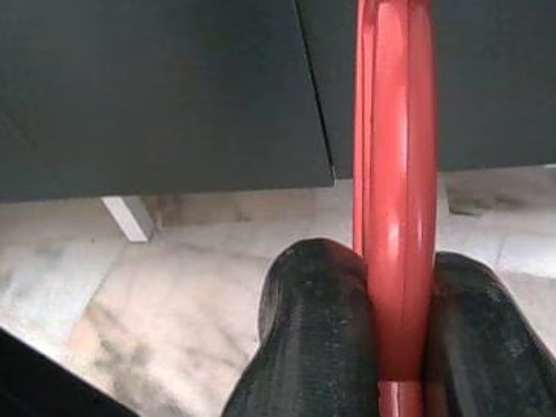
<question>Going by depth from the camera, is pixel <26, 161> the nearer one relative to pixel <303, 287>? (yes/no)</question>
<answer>no</answer>
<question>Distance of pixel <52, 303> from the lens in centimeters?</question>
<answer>105.4</answer>
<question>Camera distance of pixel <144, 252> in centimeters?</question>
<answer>107.9</answer>
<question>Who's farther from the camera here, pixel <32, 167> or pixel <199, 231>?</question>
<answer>pixel <199, 231></answer>
